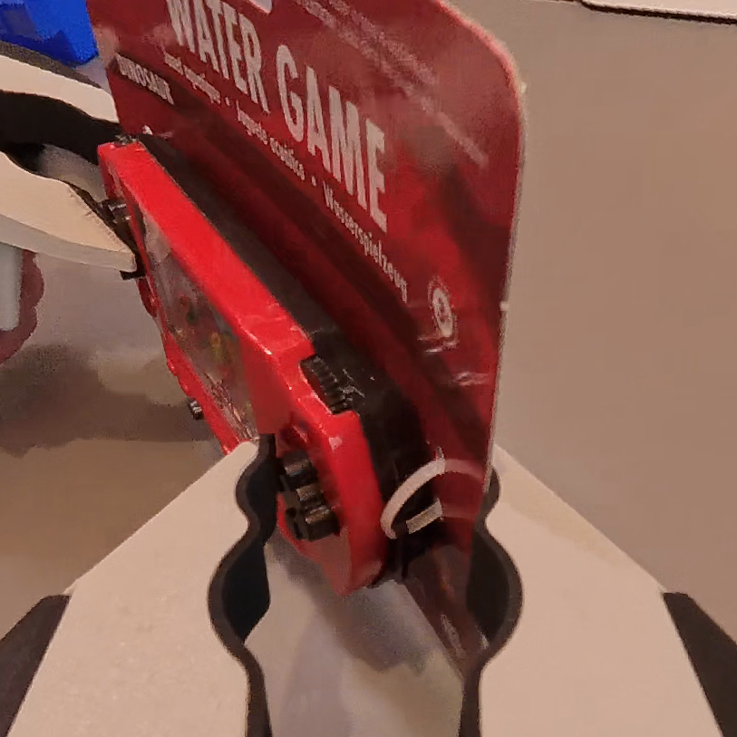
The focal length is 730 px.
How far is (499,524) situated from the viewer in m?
0.104

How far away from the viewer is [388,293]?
128 millimetres

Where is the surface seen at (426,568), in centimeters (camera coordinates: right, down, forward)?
(1.3, 4.3, 14.6)

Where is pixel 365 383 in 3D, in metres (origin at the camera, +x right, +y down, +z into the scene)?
(0.000, 0.005, 0.135)

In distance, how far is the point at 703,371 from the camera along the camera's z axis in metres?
0.235

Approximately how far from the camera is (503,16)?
0.459 m

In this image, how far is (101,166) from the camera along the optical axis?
0.700 ft

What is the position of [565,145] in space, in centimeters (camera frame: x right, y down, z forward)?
(8.8, -9.1, 34.8)

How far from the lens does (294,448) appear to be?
144mm

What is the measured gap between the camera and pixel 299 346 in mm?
142

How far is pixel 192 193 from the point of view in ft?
0.607

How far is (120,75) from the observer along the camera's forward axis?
224 millimetres
